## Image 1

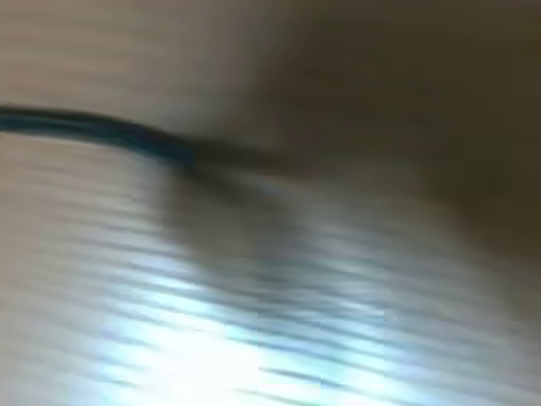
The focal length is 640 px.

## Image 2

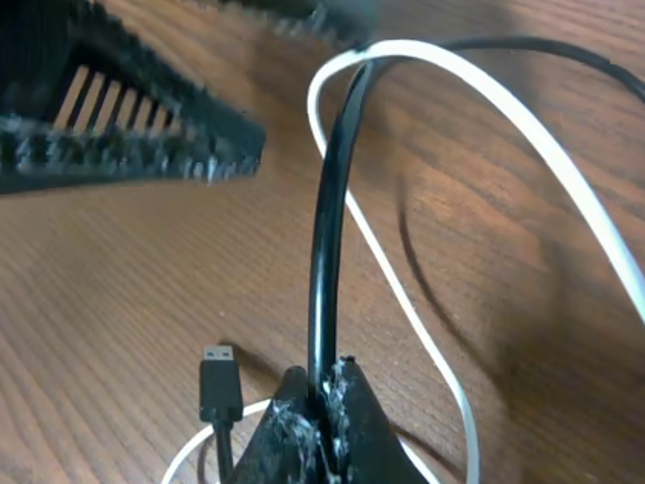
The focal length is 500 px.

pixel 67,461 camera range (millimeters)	206
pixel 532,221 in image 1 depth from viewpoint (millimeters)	119
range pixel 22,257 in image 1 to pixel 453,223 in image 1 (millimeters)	94
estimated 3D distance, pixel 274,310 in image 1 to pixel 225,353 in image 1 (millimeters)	15
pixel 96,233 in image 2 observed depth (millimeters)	249
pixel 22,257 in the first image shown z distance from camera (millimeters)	144
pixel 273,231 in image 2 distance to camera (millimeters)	220
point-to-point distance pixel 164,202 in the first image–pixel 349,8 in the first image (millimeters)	54
